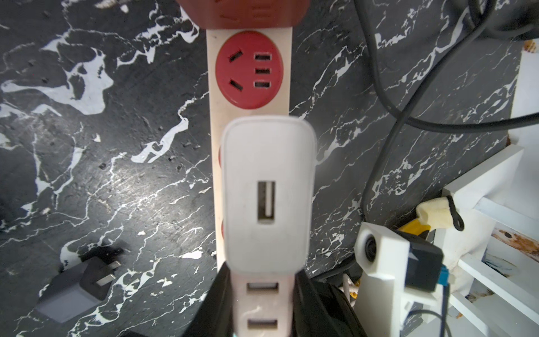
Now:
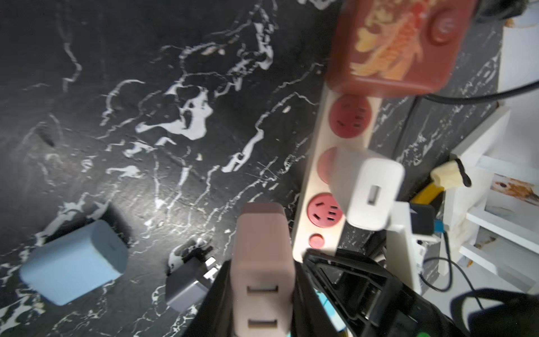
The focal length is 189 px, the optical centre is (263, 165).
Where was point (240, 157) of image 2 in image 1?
[156, 148]
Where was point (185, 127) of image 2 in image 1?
[75, 97]
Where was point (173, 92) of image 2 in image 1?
[55, 48]
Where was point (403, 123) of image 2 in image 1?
[383, 143]
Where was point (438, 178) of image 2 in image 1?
[425, 215]
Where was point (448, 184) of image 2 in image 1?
[437, 223]
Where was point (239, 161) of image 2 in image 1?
[156, 152]
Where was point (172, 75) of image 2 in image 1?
[51, 26]
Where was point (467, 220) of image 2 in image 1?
[460, 268]
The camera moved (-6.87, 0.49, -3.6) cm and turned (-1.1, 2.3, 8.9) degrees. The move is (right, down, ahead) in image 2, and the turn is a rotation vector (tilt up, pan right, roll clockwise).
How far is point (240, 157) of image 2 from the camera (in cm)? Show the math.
Same point in image 1: (156, 148)
Lens distortion: small
Without the rotation = (156, 148) rotated by (1.1, -2.3, -8.9) degrees = (144, 162)
Disparity in x = 144 - 240 = -96 px
Pixels from centre = 144 - 263 = -119 px
Depth = (focal length × move right - pixels from centre × move ahead) / disparity = (189 × (-6.87) - (-119) × (-3.6)) / (-96) = (-1298.43 - 428.4) / (-96) = -1726.83 / (-96) = 18.0 cm
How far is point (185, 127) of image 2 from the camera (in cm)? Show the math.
Same point in image 1: (75, 97)
Lens distortion: small
Without the rotation = (75, 97) rotated by (1.1, -2.3, -8.9) degrees = (49, 122)
Disparity in x = 49 - 185 = -136 px
Pixels from centre = 49 - 263 = -214 px
Depth = (focal length × move right - pixels from centre × move ahead) / disparity = (189 × (-6.87) - (-214) × (-3.6)) / (-136) = (-1298.43 - 770.4) / (-136) = -2068.83 / (-136) = 15.2 cm
